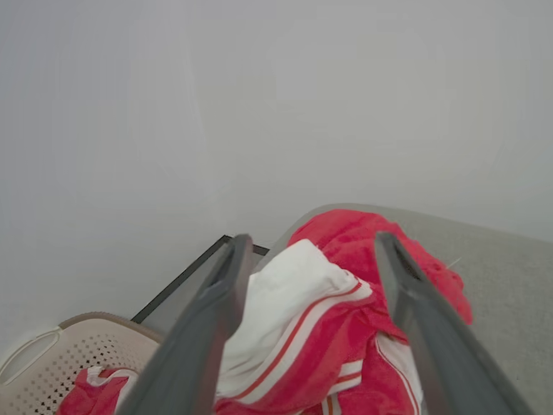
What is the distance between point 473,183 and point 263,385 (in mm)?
453

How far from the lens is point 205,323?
0.072 metres

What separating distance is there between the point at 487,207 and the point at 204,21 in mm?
597

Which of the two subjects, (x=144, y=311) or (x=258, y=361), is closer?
(x=258, y=361)

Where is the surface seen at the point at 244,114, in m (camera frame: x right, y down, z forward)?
(-0.066, -0.188, 0.634)

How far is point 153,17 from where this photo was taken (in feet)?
1.785

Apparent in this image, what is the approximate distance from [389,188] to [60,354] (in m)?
0.621

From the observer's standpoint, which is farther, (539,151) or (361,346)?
(539,151)

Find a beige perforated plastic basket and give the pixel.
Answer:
(73, 322)

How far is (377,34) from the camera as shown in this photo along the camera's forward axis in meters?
0.425

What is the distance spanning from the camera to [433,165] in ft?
1.596

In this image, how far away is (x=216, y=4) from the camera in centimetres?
53.2

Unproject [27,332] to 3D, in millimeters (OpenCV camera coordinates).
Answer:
(-385, 193, 516)

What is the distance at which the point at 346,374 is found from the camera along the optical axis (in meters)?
0.205

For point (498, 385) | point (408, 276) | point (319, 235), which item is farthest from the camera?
point (319, 235)

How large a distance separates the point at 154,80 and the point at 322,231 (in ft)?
1.584

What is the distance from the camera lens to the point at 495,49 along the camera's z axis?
35.9cm

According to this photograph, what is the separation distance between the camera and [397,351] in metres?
0.224
